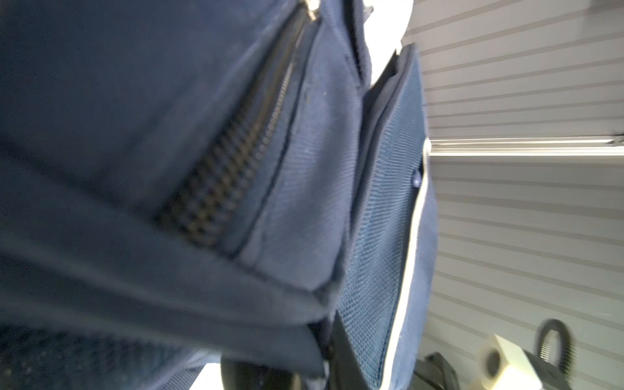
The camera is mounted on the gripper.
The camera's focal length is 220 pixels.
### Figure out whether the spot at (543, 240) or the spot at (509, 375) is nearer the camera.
The spot at (509, 375).

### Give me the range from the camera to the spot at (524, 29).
Approximately 392 mm.

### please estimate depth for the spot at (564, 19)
It's roughly 363 mm from the lens.

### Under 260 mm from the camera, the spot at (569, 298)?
no

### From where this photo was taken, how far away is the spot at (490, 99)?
About 542 mm.

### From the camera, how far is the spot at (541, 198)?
Close to 582 mm.

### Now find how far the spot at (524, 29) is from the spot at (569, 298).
It comes to 551 mm.

